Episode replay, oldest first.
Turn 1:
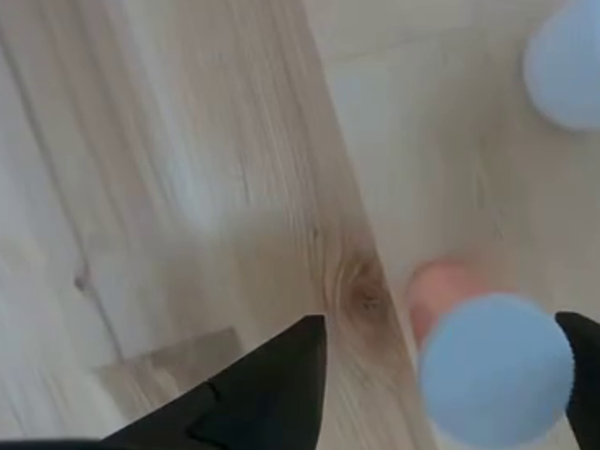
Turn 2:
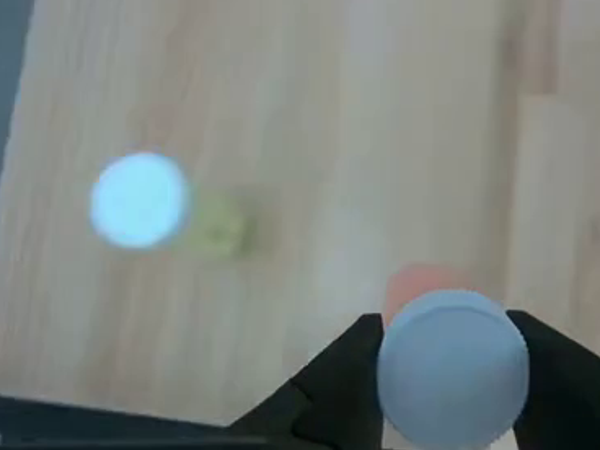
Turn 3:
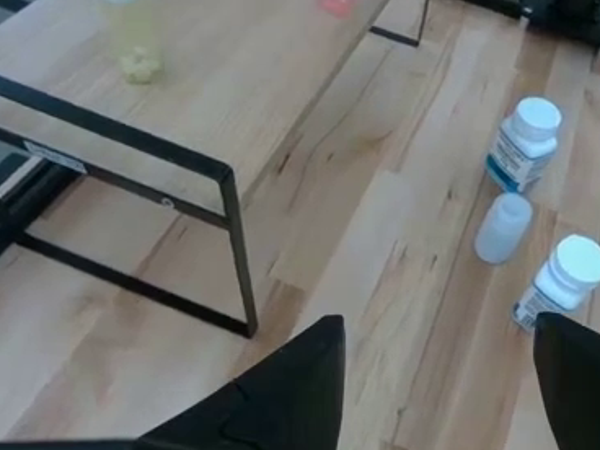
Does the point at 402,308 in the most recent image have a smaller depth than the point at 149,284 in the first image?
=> Nope.
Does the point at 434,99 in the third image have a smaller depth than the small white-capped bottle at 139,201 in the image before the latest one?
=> Nope.
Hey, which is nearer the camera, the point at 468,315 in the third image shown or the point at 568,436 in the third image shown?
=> The point at 568,436 in the third image shown.
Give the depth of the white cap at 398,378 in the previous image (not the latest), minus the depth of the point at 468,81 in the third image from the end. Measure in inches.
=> -2.2 inches.
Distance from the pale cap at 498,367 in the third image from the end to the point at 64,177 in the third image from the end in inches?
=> 4.9 inches.
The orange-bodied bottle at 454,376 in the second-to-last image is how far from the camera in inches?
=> 3.3 inches.
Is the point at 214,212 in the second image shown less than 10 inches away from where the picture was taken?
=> Yep.
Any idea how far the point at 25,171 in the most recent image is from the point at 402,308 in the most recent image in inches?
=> 12.8 inches.
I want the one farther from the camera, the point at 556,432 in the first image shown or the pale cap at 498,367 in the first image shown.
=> The point at 556,432 in the first image shown.
